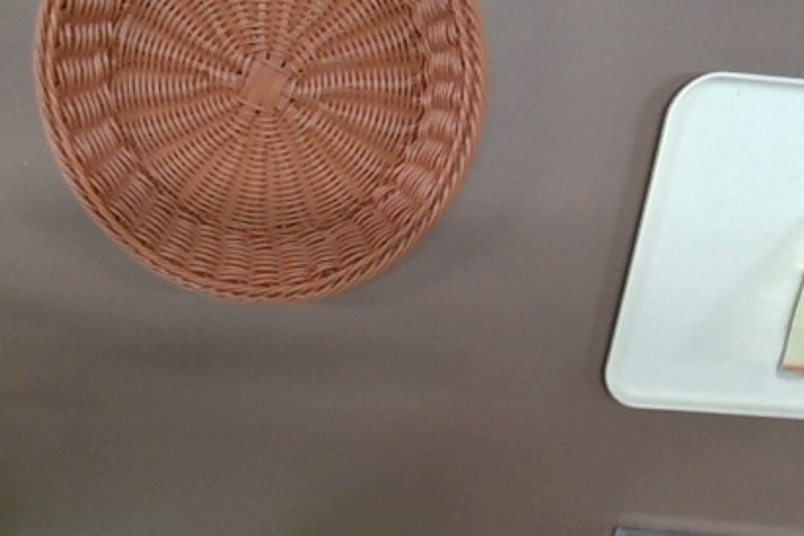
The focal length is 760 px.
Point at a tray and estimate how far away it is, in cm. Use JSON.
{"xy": [758, 149], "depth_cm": 56.0}
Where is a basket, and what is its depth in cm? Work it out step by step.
Location: (263, 71)
Edges: (40, 89), (484, 89)
Size in the image = 484 - 40 = 444 px
Actual size ≈ 28.8 cm
Distance = focal length · actual size / size in the image = 760 · 28.8 / 444 = 49.3 cm
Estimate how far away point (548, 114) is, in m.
0.551
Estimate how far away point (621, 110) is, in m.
0.550
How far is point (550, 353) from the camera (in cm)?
62.8
